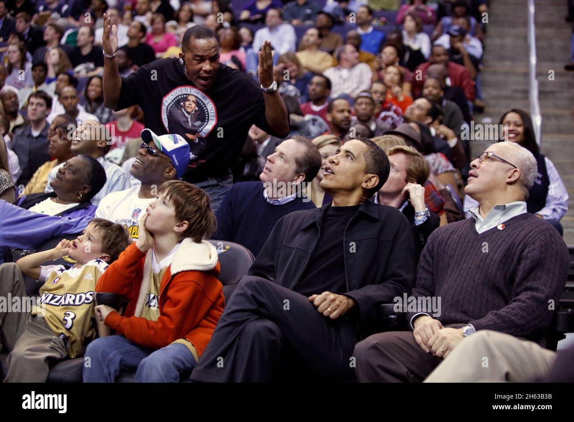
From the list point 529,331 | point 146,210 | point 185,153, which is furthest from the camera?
point 185,153

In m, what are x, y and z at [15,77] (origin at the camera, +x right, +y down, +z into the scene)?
(-3.33, -1.63, 8.74)

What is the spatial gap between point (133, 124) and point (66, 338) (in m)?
3.69

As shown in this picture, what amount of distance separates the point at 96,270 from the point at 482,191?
1715 millimetres

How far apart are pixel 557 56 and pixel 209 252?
6.43m

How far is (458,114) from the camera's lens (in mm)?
6438

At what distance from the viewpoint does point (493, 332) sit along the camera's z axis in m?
2.15

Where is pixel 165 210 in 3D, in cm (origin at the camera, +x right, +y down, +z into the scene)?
(-52, 0, 303)

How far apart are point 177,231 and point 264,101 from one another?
1.32 meters

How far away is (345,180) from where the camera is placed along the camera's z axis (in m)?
3.16

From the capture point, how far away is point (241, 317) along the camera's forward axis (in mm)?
2592

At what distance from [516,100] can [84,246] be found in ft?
19.1

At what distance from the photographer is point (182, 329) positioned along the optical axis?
2.84 meters

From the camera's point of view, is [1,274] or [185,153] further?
[185,153]

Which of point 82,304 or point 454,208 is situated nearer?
point 82,304

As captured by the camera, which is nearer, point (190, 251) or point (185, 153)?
point (190, 251)

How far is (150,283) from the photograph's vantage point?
303 centimetres

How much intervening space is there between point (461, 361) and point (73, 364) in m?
1.62

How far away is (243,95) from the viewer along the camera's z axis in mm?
4180

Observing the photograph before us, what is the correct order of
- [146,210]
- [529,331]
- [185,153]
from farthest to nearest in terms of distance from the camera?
[185,153], [146,210], [529,331]

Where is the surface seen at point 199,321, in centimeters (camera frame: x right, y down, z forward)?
(-36, 45, 291)

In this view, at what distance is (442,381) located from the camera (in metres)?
2.11

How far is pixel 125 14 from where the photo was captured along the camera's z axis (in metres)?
9.63
